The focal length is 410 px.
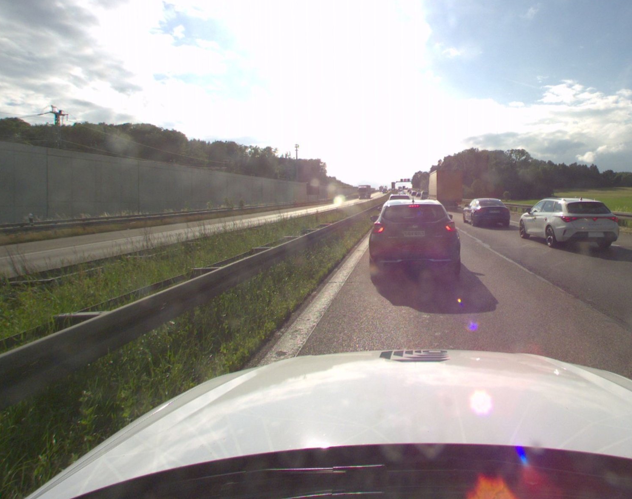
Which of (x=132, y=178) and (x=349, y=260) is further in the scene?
(x=132, y=178)

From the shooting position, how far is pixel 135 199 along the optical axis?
4301 centimetres

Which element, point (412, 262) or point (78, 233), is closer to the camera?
point (412, 262)

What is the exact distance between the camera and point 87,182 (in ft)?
122

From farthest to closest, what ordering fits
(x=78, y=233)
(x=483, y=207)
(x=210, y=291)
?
(x=78, y=233), (x=483, y=207), (x=210, y=291)

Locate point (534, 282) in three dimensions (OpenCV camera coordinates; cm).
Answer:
(375, 61, 662)

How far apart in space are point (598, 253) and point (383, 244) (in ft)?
19.6

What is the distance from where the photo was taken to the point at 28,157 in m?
32.1

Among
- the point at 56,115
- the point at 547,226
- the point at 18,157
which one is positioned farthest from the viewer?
the point at 56,115

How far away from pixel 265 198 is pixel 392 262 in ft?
237

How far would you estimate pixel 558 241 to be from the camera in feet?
34.7

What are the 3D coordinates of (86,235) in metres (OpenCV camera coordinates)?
(-12.77, -1.04, 27.62)

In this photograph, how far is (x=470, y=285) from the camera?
6756mm

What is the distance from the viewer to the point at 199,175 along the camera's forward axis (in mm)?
54671

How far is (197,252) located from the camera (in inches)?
332

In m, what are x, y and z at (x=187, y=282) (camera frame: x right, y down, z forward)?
(-1.17, 0.29, 4.44)

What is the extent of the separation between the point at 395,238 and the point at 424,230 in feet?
1.80

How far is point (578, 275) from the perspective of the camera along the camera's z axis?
22.4 ft

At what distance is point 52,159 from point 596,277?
36.5 metres

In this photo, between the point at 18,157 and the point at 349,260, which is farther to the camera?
the point at 18,157

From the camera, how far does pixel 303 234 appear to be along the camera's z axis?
9.74 meters

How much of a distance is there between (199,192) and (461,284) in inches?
2019

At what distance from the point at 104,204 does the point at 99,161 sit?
357 centimetres
